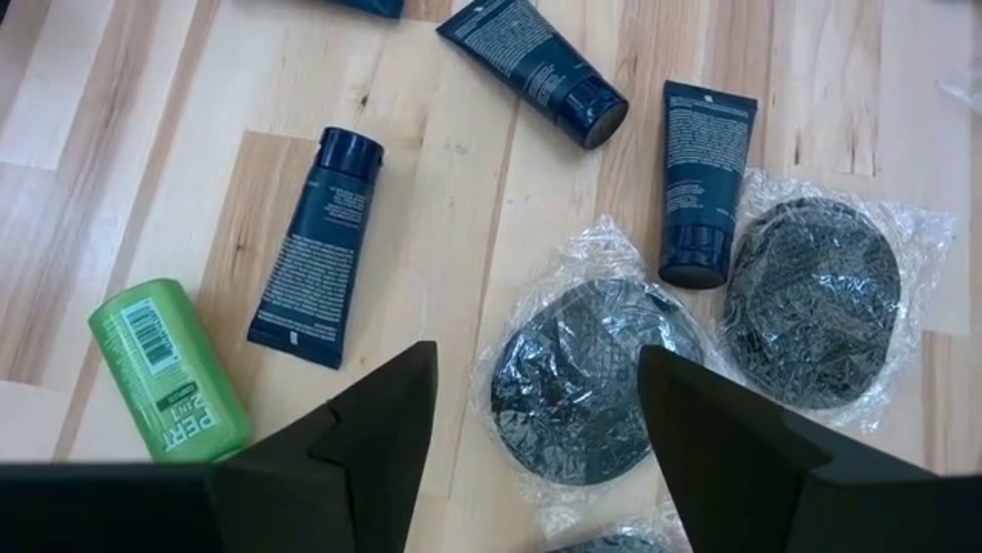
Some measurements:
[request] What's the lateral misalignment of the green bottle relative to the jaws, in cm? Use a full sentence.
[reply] The side offset from the fingertips to the green bottle works out to 15.1 cm to the left.
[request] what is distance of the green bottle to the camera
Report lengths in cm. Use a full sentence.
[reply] The camera is separated from the green bottle by 20.4 cm.
